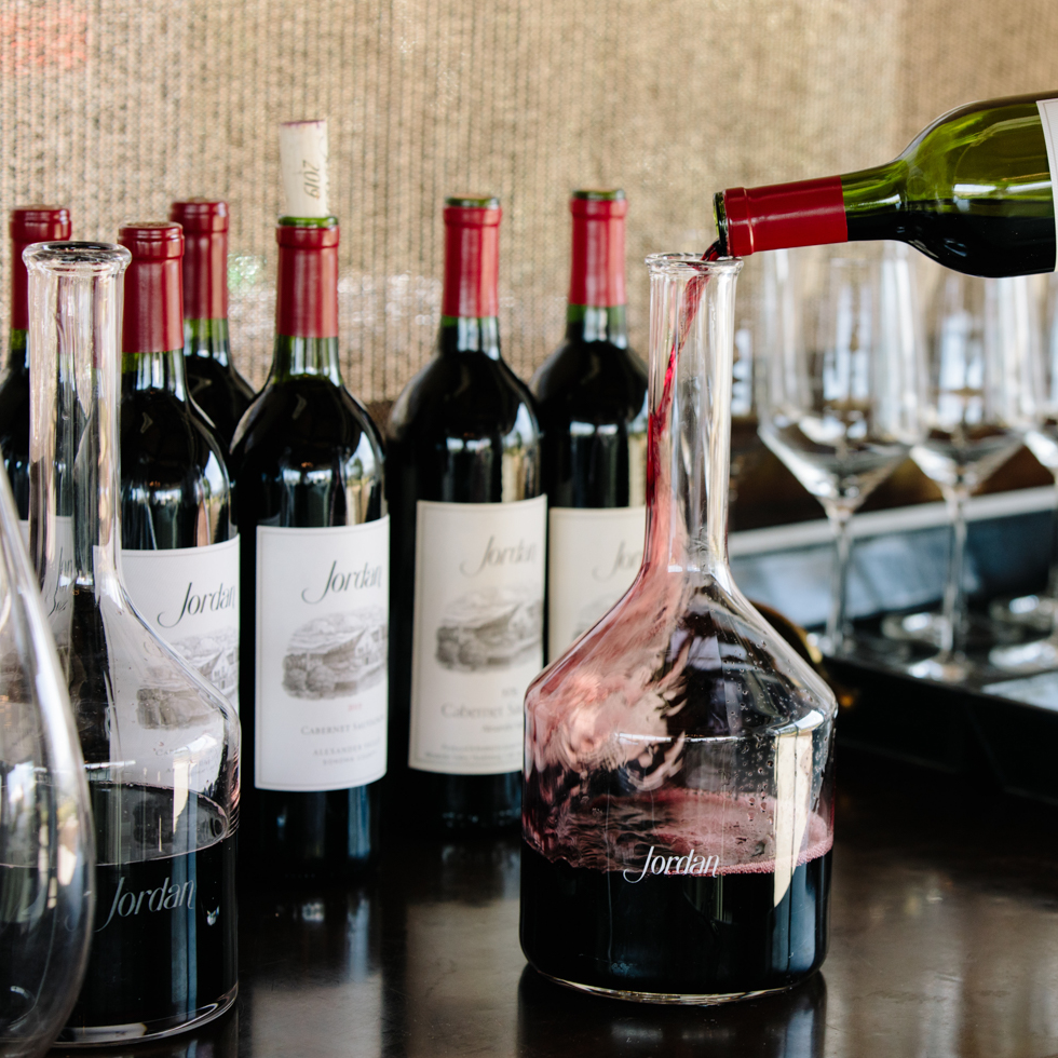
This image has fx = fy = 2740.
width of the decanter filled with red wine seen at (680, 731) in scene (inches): 4.6
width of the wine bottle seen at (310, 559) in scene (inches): 2.4
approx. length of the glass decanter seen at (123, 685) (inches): 11.3
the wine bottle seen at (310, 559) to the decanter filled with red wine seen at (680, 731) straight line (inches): 7.9
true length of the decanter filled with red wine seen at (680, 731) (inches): 11.2
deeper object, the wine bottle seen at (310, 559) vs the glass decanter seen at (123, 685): wine bottle
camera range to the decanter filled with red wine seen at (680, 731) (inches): 40.9
